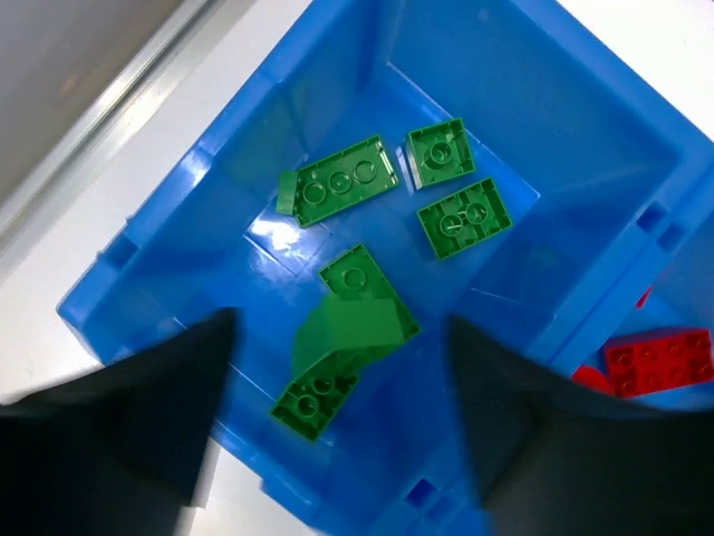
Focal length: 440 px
<question>Estimate the actual length of the glossy green brick at pixel column 348, row 178. Answer in m.</question>
<answer>0.069 m</answer>
<question>Can you estimate how wide the glossy green brick at pixel column 348, row 178 actually is? Answer in m.</question>
<answer>0.031 m</answer>
<question>Depth-wise, the smooth blue plastic bin at pixel column 600, row 172 or the glossy green brick at pixel column 348, row 178: which comes first?</question>
<answer>the smooth blue plastic bin</answer>
